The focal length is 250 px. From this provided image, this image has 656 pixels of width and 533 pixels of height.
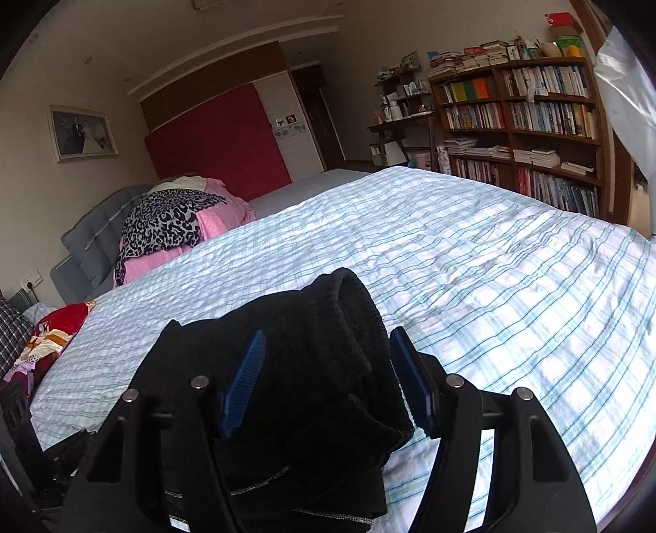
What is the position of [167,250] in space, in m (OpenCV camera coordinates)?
(-0.744, -0.081, 1.025)

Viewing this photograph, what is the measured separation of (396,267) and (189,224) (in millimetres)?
1027

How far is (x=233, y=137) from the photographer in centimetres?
302.2

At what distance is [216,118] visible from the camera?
2.856 meters

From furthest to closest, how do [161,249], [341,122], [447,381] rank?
[341,122] → [161,249] → [447,381]

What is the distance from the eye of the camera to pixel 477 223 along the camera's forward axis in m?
0.339

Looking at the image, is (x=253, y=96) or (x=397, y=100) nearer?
(x=397, y=100)

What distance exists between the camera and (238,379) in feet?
0.249

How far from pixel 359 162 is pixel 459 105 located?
2.894 meters

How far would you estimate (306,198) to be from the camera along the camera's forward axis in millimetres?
1803

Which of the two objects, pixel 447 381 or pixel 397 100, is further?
pixel 397 100

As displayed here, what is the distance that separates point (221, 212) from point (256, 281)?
965mm

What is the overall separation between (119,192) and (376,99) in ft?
11.158

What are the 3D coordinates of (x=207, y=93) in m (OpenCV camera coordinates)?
(-1.765, -2.614, 2.807)

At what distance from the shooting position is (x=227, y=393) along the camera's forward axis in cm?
6.7

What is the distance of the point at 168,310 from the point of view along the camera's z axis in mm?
479

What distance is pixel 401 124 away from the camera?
240.9 cm
